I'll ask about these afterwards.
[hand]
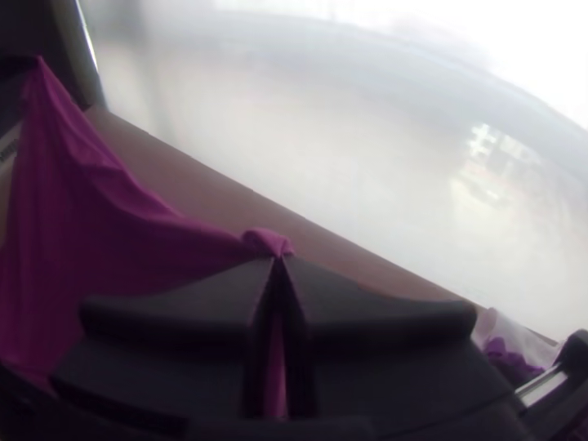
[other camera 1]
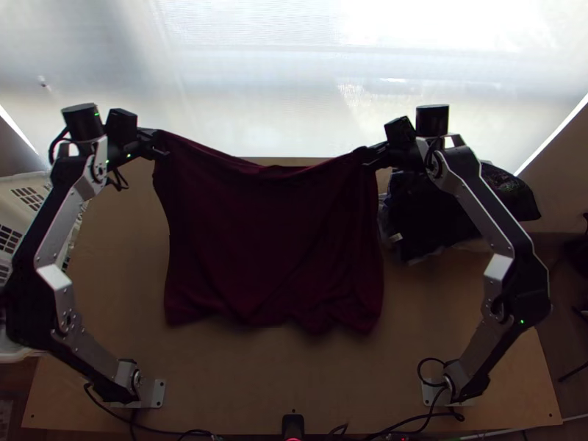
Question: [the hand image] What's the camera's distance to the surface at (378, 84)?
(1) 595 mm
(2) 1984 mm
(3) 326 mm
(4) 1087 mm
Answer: (3) 326 mm

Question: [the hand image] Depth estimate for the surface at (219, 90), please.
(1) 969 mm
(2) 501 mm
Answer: (2) 501 mm

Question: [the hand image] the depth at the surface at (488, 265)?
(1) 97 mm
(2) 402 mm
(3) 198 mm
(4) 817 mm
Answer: (2) 402 mm

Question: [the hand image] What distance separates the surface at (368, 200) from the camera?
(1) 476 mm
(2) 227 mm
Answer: (1) 476 mm

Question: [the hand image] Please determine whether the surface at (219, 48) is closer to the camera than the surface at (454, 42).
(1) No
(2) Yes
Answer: (1) No

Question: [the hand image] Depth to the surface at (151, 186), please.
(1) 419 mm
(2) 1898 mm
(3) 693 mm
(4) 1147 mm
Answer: (1) 419 mm

